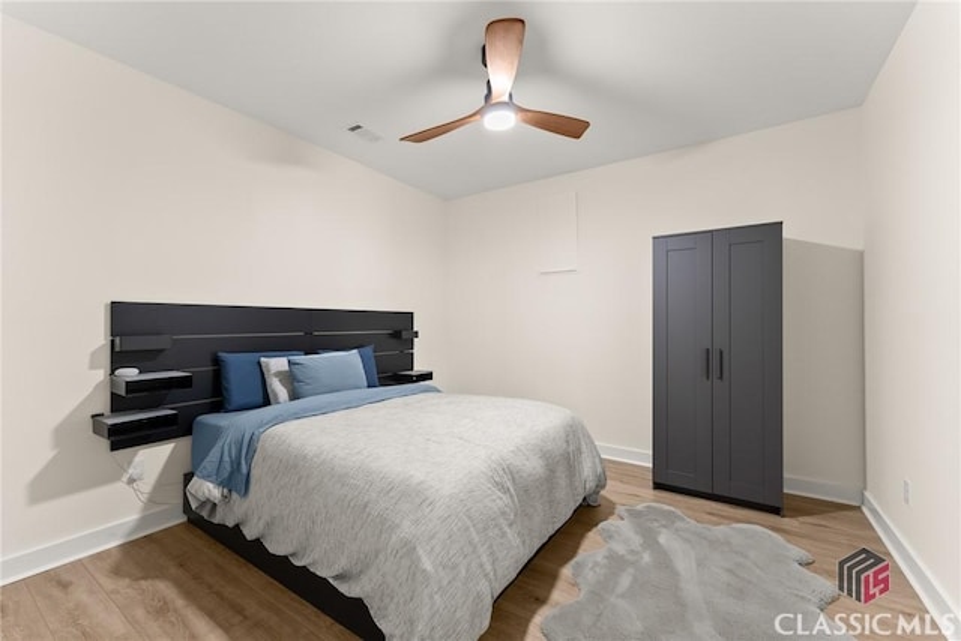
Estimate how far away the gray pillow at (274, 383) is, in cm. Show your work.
Edge pixels: (273, 356), (281, 403)
Physical size ≈ 32.6 cm
Size in the image = √((281 - 273)² + (403 - 356)²) = 48 px
Focal length ≈ 430 px
Depth = focal length × physical size / size in the image = 430 × 32.6 / 48 = 292.0 cm
